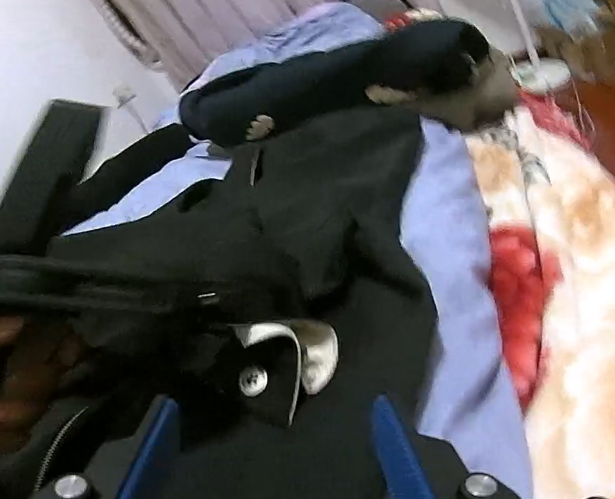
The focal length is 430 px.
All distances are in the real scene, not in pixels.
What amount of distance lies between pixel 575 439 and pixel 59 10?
1.946 m

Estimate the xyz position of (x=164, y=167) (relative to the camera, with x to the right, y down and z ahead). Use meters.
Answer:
(-0.284, -0.169, 0.824)

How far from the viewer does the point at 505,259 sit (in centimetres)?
33.5

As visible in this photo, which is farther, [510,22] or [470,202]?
[510,22]

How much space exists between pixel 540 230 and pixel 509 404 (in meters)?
0.216

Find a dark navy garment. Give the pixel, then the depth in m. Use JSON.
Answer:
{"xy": [344, 75], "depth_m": 0.540}

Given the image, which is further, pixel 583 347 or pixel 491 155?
pixel 491 155

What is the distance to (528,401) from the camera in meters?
0.193

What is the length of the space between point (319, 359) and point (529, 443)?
0.113 metres

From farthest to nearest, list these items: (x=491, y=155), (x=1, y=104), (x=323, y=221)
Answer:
(x=1, y=104) > (x=491, y=155) > (x=323, y=221)

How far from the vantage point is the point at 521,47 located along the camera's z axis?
153.2cm

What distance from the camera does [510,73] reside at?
620mm

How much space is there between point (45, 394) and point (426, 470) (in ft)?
0.565

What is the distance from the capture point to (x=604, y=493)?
12.7 centimetres

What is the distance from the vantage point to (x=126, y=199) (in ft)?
2.408

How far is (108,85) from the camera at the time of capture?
1.508 m

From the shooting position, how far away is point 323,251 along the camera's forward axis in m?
0.273

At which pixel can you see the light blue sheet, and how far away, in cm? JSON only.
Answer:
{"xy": [442, 264], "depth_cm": 26.9}

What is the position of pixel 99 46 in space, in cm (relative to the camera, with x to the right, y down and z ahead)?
(-84.7, -88.1, 151.6)
